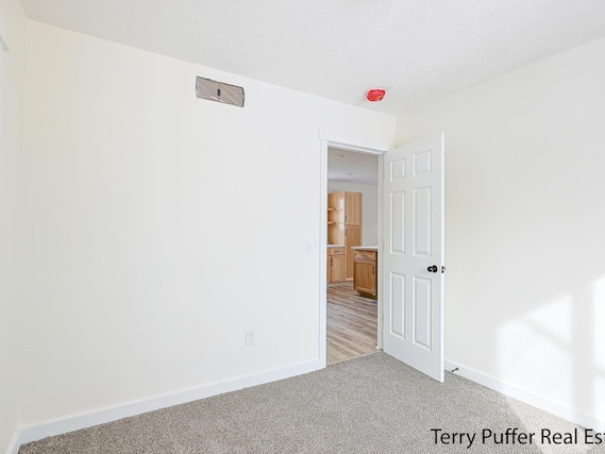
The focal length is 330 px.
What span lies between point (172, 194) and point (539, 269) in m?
2.58

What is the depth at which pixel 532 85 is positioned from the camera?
2304mm

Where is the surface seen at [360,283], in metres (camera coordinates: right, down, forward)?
(1.08, 1.04, 6.07)

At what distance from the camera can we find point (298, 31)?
1944 mm

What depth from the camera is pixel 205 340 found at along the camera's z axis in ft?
7.78

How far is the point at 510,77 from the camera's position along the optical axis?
2420 millimetres

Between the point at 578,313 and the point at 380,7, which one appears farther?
the point at 578,313

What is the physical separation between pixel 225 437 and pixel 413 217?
85.3 inches

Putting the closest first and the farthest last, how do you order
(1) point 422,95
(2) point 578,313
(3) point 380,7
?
(3) point 380,7 → (2) point 578,313 → (1) point 422,95

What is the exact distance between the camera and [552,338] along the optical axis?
2.18 m

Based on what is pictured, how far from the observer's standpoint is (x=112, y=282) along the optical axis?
2075 millimetres

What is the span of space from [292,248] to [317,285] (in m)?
0.41

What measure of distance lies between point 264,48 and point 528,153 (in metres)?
1.97

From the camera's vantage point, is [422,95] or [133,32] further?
[422,95]

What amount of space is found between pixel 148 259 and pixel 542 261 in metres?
2.67

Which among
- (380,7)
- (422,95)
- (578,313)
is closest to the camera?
(380,7)

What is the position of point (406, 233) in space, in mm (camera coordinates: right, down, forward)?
(944, 58, 2968)

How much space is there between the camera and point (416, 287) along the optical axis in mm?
2858

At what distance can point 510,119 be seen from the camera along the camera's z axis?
7.98ft

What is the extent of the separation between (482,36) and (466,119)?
0.87 m

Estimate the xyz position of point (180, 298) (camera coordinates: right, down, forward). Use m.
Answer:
(-0.85, 0.50, 2.29)

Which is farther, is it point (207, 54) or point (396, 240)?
point (396, 240)

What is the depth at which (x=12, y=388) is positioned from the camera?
1726 mm
